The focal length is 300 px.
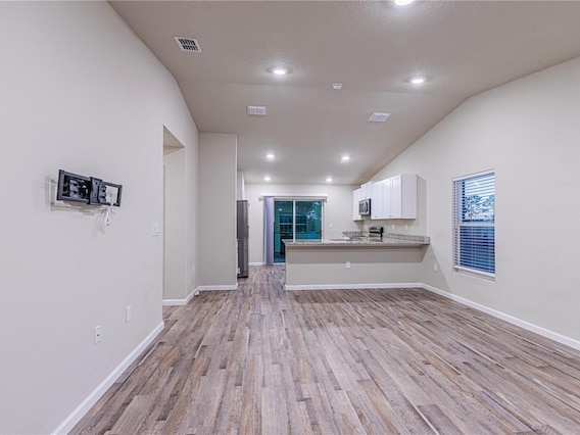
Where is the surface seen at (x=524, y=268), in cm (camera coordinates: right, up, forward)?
(265, -57, 338)

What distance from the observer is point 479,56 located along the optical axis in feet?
9.96

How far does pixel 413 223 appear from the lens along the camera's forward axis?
5.71 meters

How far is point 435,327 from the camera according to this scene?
11.2ft

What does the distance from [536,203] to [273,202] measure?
610 centimetres

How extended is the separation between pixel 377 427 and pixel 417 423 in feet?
0.83

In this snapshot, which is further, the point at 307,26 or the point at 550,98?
the point at 550,98

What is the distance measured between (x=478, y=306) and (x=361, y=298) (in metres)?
1.56

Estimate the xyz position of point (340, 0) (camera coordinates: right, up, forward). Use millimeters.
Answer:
(381, 1635, 2266)

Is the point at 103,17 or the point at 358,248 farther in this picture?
the point at 358,248

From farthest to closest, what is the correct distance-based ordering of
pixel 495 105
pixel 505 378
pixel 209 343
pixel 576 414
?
pixel 495 105 > pixel 209 343 > pixel 505 378 > pixel 576 414

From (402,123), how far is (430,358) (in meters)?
3.66

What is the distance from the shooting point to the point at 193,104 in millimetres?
4248

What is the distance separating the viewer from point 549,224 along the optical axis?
3.09 meters

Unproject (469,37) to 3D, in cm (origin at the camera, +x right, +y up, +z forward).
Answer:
(162, 163, 271)

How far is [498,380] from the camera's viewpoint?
2267mm

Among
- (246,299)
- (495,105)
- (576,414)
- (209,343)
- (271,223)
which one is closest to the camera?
(576,414)

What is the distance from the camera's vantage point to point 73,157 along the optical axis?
1.79 meters

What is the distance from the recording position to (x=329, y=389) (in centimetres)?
214

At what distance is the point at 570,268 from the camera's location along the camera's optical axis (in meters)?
2.90

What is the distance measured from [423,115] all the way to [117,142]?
13.9 ft

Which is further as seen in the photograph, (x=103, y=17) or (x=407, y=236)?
(x=407, y=236)

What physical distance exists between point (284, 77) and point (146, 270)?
2622mm
